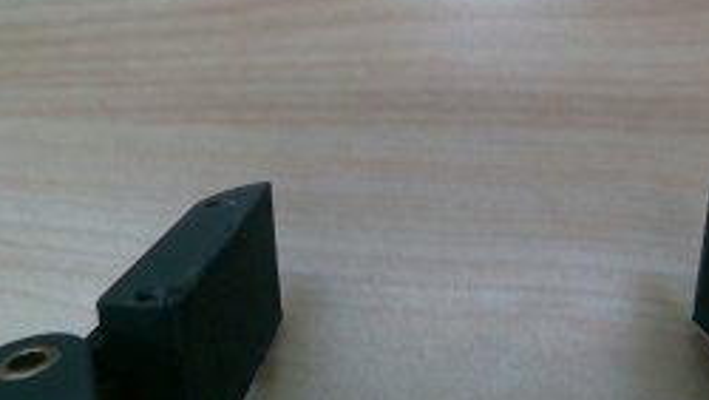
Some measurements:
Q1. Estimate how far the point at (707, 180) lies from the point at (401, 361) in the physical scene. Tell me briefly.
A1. The point at (707, 180) lies at a distance from the point at (401, 361) of about 7.0cm.

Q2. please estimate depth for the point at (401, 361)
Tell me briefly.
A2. The depth of the point at (401, 361) is 10.5cm.

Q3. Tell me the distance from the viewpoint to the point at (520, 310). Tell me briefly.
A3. The range from the camera to the point at (520, 310) is 10.7cm.

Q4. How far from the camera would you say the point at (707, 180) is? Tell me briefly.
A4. The point at (707, 180) has a depth from the camera of 11.4cm.

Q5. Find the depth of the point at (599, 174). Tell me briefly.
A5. The range from the camera to the point at (599, 174) is 11.8cm.

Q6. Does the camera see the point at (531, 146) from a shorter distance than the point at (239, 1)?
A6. yes

